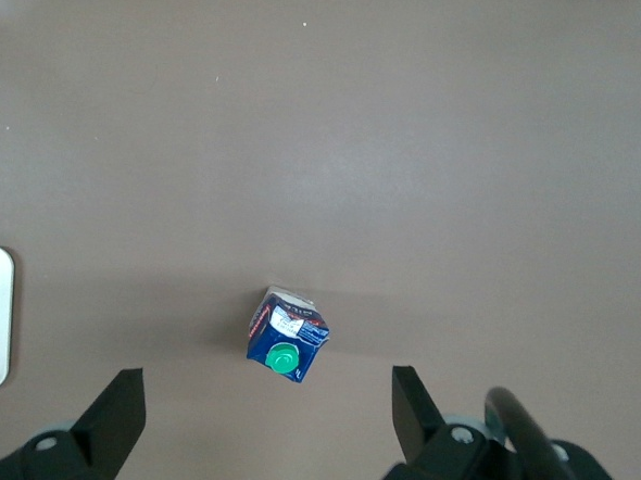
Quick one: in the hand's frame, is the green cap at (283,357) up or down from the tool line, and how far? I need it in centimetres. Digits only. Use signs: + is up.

-11.4

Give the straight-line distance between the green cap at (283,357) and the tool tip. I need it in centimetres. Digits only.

28.7

